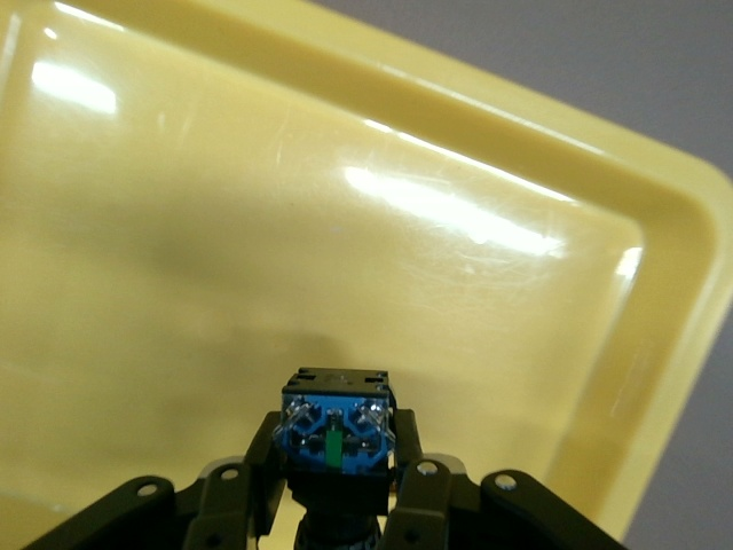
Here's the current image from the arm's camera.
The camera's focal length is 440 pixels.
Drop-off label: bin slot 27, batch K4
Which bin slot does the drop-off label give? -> The label gives bin slot 27.
Is it the surface at [391, 442] or the surface at [192, 362] that's farther from the camera? -> The surface at [192, 362].
What is the depth value of the surface at [477, 133]? Measure in centimeters. A rough figure will do. Spell it out. -> Eighteen centimetres.
Depth estimate for the surface at [531, 332], please. Measure in centimeters. A rough figure will do. Spell it out. -> Twenty centimetres.
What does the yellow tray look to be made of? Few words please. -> Smooth, glossy plastic
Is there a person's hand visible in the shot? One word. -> No
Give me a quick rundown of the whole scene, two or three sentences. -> A shiny yellow tray with a raised rim fills most of the view, with bright light reflections on its surface. At the bottom, black gripper fingers are closed around a small blue and black part with a green piece on its front. A plain grey surface shows beyond the tray at the right.
For this image, determine the depth of the spot at [335, 430]. Measure in centimeters. A rough figure will do. Spell it out. -> Thirteen centimetres.
